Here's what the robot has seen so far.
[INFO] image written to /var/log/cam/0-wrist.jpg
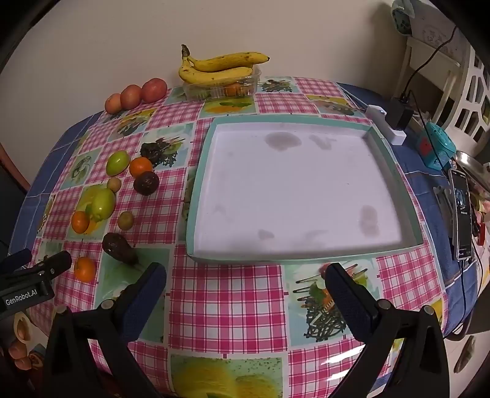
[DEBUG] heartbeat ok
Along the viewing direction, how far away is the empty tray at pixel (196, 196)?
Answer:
21.0 cm
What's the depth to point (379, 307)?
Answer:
5.4 cm
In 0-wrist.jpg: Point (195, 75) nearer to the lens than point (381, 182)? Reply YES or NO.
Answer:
NO
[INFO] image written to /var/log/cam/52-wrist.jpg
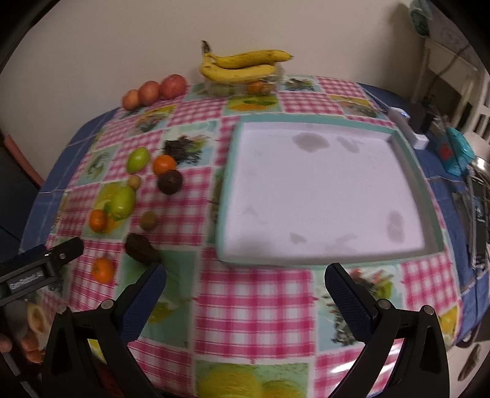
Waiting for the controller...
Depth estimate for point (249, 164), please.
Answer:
25.9 cm
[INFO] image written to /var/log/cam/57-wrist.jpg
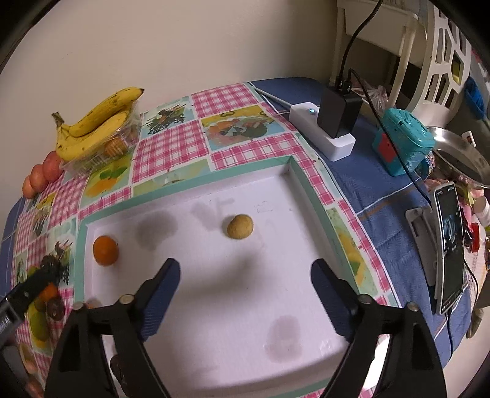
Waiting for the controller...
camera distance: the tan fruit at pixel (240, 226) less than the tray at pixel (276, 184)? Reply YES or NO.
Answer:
YES
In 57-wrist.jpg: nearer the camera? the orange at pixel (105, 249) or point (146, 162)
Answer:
The orange at pixel (105, 249)
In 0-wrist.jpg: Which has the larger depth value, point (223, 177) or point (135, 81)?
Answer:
Point (135, 81)
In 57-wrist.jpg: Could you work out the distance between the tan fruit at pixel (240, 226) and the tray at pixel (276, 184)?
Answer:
7.4 cm
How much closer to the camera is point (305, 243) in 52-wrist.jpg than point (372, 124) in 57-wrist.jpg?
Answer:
8.8 cm
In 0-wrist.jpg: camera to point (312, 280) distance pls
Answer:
18.1 cm
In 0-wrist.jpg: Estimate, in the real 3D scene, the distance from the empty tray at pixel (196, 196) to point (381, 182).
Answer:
27.1 cm
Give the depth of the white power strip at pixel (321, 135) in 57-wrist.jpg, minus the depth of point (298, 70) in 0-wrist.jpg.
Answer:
-19.7 cm
